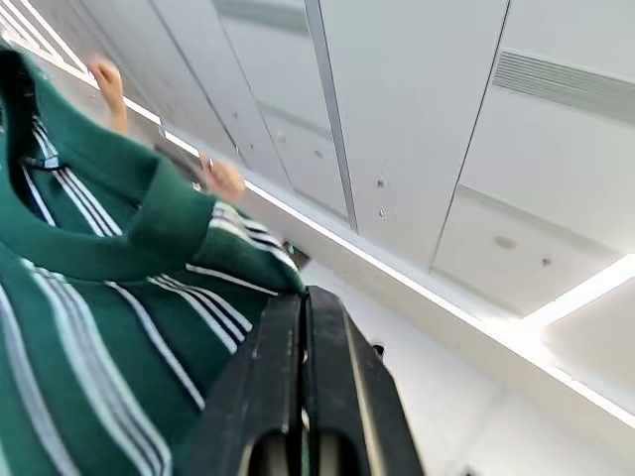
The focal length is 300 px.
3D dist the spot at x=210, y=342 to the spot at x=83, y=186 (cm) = 9.8
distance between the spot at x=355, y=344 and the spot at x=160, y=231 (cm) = 7.8
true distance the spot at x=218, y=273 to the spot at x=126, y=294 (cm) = 3.8
